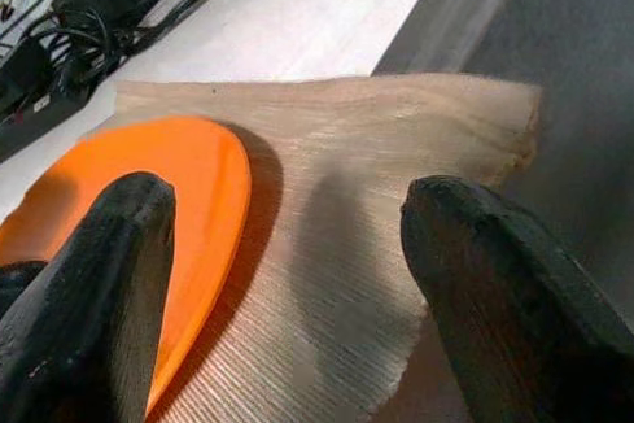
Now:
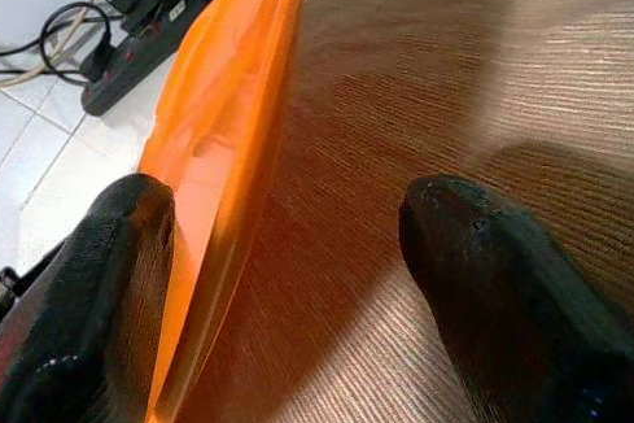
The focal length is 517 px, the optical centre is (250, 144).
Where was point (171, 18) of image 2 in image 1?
[35, 110]
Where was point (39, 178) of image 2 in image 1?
out of view
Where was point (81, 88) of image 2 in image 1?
out of view
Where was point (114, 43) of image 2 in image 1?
out of view
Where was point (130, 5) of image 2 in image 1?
out of view
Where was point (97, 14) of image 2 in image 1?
out of view
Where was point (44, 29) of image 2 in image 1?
out of view
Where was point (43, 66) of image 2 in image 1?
out of view
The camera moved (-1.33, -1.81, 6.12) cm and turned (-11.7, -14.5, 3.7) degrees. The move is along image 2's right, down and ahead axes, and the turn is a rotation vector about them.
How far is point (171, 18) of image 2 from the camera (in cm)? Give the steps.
Same point in image 1: (35, 110)
Lens distortion: small
With the camera's turn undone = (35, 110) rotated by (11.7, 14.5, -3.7) degrees = (168, 16)
Parallax in x = 168 - 171 = -3 px, too small to triangulate
Estimated depth: about 46.9 cm
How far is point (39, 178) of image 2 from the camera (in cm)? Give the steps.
Same point in image 1: out of view, so can't triangulate
Estimated depth: about 71.1 cm
